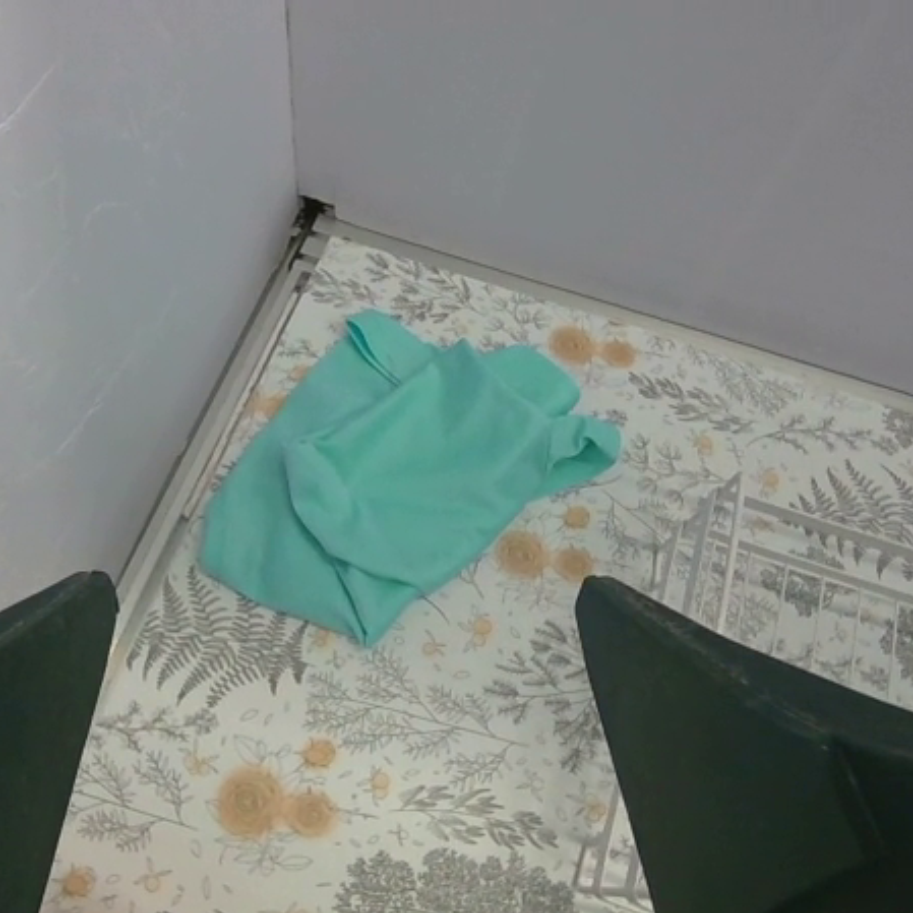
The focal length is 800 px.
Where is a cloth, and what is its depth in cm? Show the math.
Position in the image: (393, 466)
Opposite edges: (301, 617), (515, 347)
Size in pixels = √((515 − 301)² + (617 − 347)²) = 345 px
True size ≈ 27.7 cm
Distance from the camera = focal length × true size / size in pixels = 800 × 27.7 / 345 = 64.2 cm
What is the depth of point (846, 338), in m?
0.67
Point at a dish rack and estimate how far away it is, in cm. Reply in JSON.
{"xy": [907, 625], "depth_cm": 59.2}
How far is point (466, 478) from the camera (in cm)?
59.8
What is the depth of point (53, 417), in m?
0.46
